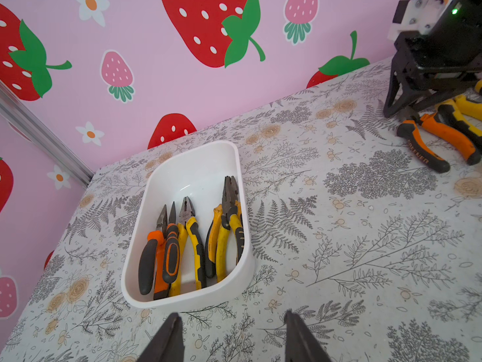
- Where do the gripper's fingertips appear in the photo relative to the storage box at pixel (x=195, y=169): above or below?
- The gripper's fingertips appear below the storage box at pixel (x=195, y=169) in the photo.
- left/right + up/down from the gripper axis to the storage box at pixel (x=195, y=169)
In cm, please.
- It's 8.0 cm left and 5.2 cm down.
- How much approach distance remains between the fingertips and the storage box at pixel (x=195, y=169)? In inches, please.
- 12.3 in forward.
